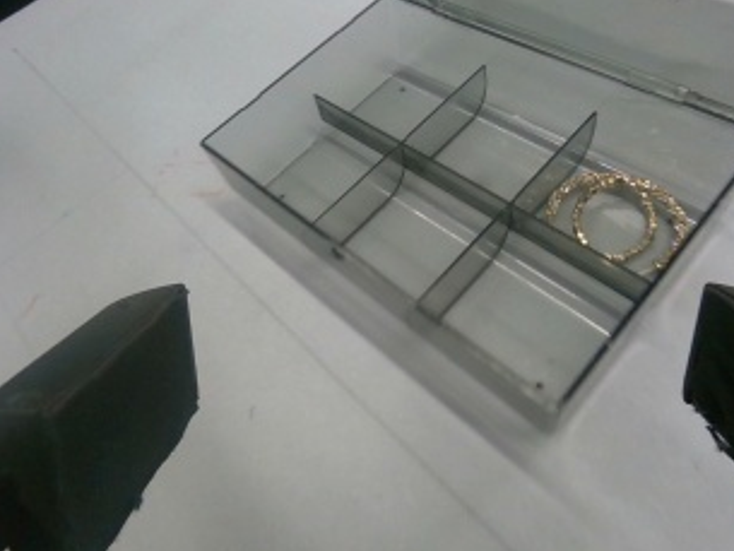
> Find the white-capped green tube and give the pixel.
not found
